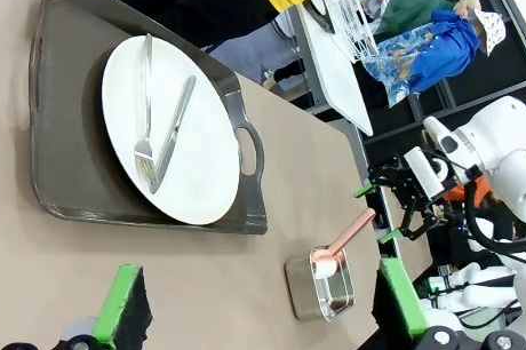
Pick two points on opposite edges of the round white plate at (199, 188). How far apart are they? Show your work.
Real size: about 25.0 cm
Opposite edges: (125, 41), (215, 220)
Size in the image = sqrt((215 - 125)^2 + (220 - 41)^2) = 200 px
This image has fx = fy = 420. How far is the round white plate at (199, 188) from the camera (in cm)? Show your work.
Depth = focal length * real size / size in the image = 420 * 25.0 / 200 = 52.5 cm
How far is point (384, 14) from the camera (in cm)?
231.6
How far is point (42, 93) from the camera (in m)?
0.373
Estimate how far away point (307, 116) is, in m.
1.041
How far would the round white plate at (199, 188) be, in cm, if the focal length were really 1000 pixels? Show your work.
Depth = focal length * real size / size in the image = 1000 * 25.0 / 200 = 125.0 cm
